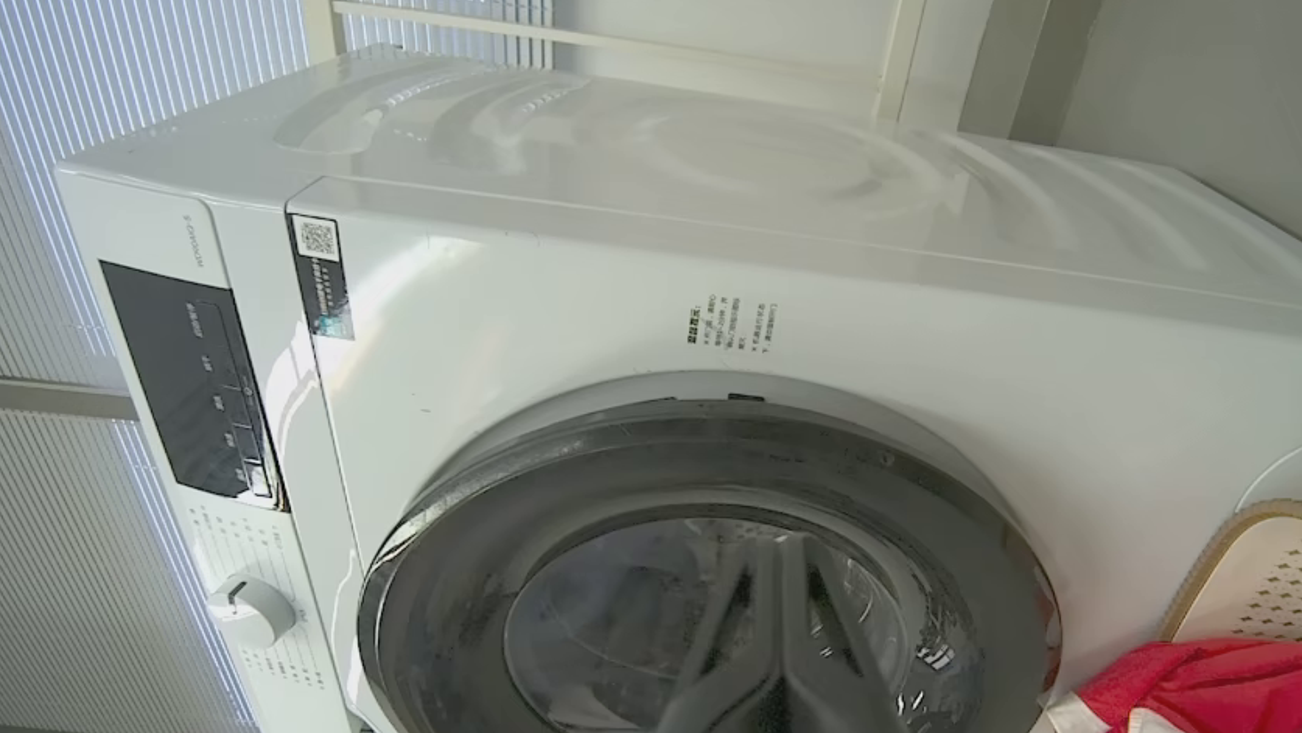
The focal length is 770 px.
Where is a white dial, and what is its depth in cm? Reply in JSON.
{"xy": [249, 609], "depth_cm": 53.0}
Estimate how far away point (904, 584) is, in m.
0.495
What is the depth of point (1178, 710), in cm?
46.8
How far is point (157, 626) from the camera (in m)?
1.891
